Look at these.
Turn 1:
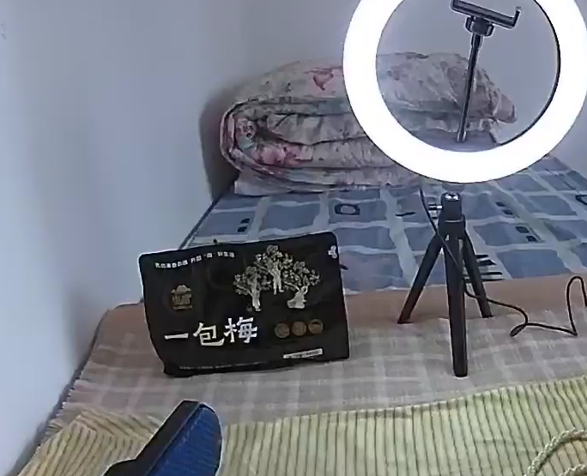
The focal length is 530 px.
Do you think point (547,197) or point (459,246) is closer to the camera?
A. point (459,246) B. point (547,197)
A
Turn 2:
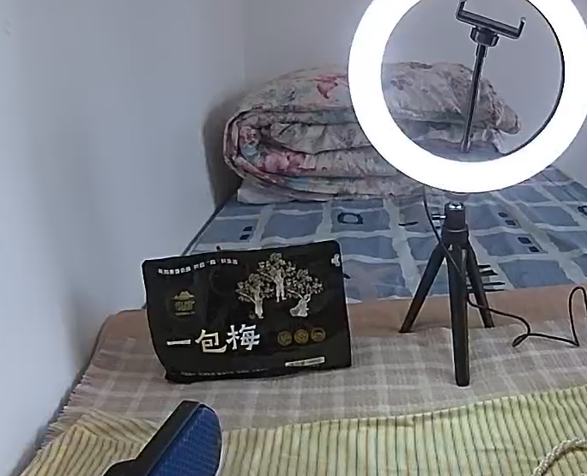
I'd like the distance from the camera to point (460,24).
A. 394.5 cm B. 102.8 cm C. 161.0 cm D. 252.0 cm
C
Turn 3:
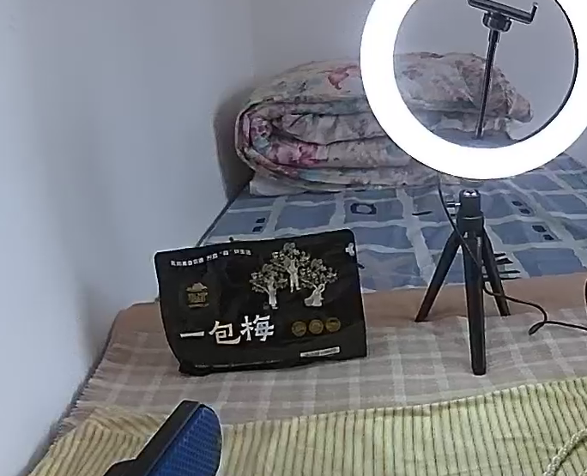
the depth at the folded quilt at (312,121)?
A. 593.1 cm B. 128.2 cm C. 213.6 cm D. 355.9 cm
B
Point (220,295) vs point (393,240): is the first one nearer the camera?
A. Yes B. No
A
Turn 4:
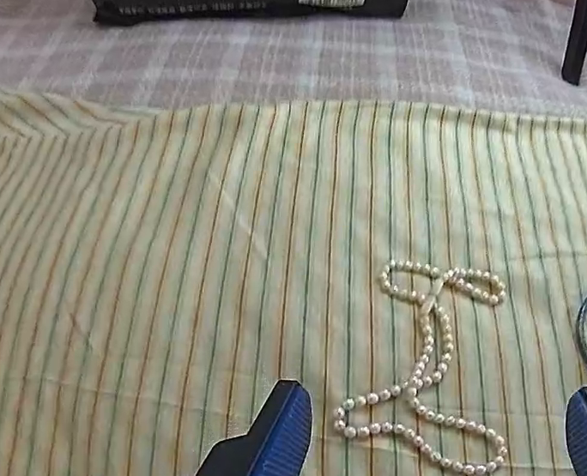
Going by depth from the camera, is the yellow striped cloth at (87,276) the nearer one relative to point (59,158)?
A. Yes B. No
A
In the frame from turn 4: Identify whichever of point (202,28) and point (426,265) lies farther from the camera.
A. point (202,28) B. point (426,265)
A
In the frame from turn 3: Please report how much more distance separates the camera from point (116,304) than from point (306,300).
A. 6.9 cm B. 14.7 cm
B
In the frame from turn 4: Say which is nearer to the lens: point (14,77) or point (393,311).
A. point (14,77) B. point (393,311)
B
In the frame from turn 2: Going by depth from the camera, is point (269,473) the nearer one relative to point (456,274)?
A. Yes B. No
A
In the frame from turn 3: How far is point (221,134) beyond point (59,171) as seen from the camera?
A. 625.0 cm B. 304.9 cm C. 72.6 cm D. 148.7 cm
C
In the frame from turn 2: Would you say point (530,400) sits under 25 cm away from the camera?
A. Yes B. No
B
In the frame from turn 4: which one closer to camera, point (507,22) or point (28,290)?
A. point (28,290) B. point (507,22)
A
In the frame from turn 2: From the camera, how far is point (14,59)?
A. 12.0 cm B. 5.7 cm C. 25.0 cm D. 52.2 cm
D
